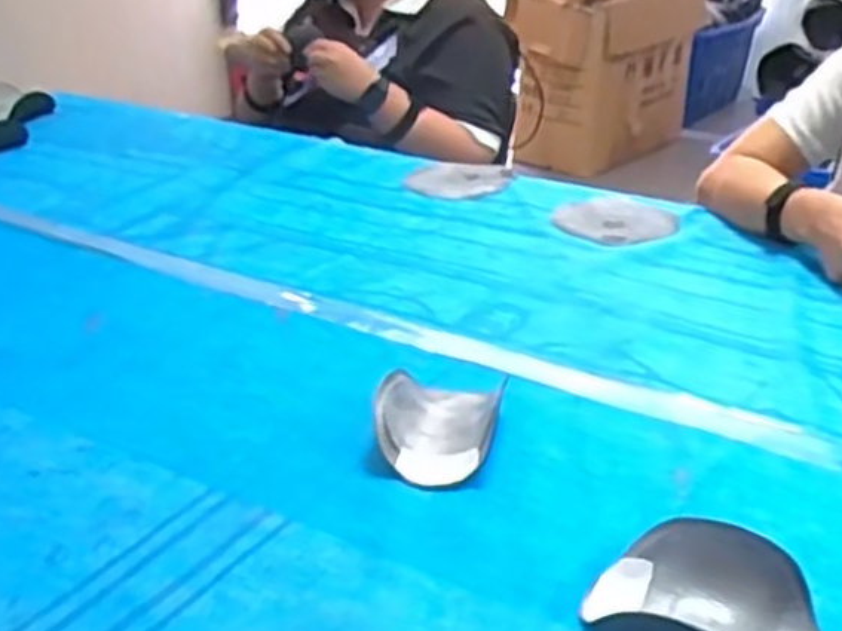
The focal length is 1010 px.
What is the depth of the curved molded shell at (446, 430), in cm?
83.0
